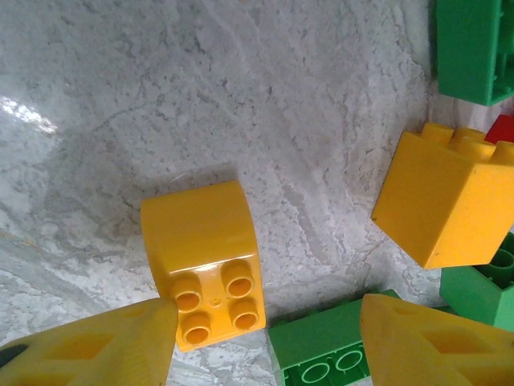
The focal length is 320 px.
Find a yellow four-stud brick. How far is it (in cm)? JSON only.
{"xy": [205, 261], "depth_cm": 8.9}
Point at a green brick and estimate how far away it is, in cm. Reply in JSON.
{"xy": [321, 362], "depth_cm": 13.2}
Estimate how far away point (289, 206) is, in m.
0.116
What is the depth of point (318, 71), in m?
0.095
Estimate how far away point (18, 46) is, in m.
0.072
